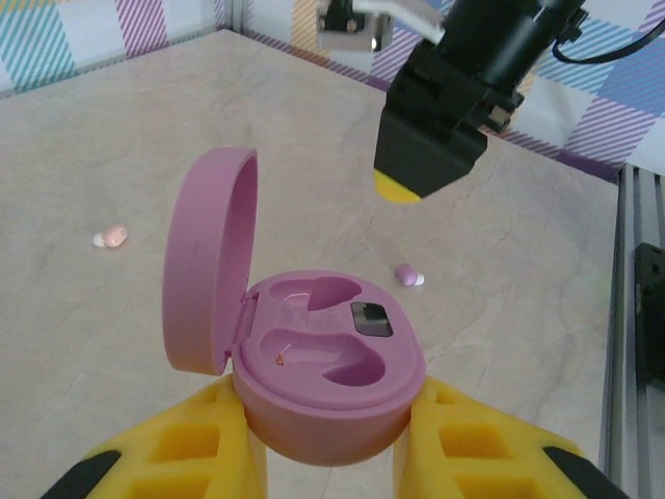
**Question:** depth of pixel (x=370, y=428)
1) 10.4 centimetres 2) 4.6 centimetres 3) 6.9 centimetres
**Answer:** 3)

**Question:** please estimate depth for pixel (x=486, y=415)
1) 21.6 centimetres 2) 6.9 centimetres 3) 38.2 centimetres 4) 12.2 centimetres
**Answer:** 2)

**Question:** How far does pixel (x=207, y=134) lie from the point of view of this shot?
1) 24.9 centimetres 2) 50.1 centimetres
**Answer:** 2)

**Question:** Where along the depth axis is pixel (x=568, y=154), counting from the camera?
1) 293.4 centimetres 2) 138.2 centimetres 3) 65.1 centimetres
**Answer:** 3)

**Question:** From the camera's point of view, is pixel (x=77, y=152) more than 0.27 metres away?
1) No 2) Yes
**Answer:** 2)

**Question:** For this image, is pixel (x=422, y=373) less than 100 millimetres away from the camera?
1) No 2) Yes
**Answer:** 2)

